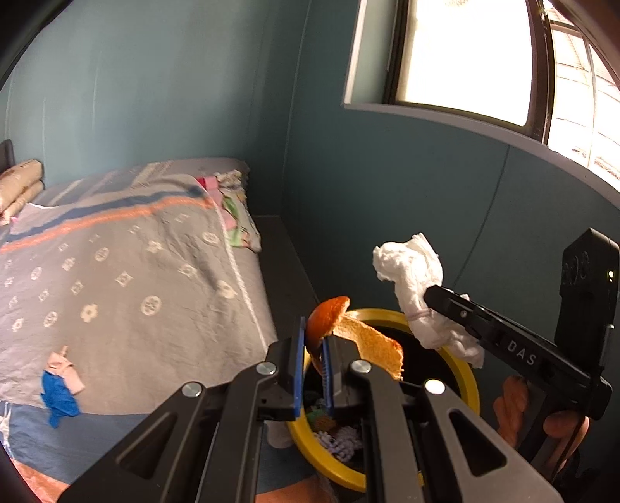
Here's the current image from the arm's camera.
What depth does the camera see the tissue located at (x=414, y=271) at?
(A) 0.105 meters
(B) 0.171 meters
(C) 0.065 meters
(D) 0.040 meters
B
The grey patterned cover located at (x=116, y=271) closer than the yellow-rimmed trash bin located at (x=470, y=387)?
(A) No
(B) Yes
A
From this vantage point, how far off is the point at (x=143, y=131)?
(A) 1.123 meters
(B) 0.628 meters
A
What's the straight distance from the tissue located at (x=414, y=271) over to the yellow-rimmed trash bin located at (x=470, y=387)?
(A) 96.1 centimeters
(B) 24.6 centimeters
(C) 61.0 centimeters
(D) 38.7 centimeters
B
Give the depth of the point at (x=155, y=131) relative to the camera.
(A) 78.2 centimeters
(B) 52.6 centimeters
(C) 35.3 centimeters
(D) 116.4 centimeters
D
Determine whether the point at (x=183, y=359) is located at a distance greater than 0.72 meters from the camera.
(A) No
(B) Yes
A
